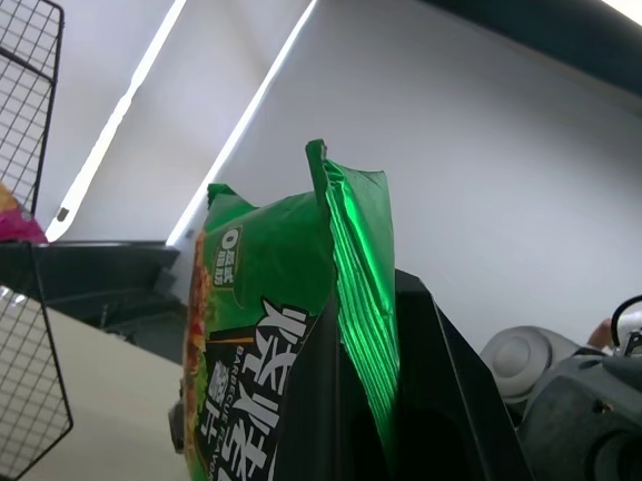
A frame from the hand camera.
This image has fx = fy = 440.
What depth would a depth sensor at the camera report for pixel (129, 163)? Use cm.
135.0 cm
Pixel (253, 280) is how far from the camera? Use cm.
13.0 cm
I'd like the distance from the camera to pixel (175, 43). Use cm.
123.8 cm
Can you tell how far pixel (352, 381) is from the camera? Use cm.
6.1 cm
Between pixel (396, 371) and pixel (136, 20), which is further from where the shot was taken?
pixel (136, 20)
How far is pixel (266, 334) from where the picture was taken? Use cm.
11.2 cm
